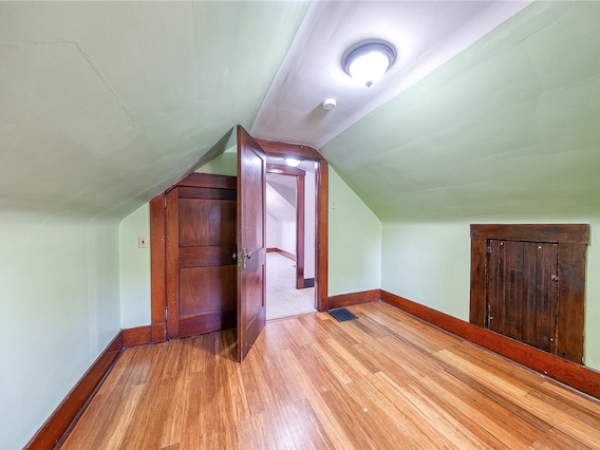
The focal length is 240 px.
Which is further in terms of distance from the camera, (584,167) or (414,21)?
(584,167)

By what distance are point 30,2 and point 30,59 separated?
0.42ft

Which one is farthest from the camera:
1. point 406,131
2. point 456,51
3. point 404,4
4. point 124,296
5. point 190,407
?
point 124,296

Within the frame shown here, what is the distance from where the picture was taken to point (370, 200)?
3051mm

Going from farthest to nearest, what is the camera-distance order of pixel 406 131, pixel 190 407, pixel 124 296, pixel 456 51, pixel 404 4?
1. pixel 124 296
2. pixel 406 131
3. pixel 190 407
4. pixel 456 51
5. pixel 404 4

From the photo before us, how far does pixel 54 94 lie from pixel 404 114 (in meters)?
1.83

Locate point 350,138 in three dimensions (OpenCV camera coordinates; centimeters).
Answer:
(51, -85, 235)

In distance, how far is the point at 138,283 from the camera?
7.48ft

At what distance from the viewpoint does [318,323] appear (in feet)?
8.71

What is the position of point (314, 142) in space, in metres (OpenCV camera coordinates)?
(0.18, -0.93, 2.70)

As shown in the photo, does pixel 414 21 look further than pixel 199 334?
No

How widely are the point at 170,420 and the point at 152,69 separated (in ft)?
5.79

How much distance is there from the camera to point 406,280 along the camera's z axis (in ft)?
9.47

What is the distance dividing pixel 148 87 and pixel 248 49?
464mm

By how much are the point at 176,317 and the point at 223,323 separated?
44cm

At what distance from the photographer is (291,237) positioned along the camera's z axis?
7.07 meters

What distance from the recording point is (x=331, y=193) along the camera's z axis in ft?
9.93

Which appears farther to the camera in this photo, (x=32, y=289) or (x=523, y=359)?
(x=523, y=359)

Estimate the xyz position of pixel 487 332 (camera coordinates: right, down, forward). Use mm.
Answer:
(1684, 960, 2041)

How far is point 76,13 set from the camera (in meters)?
0.50

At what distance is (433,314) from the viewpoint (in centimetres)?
252

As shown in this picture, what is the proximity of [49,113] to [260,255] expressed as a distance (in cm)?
196

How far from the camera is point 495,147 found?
4.94ft
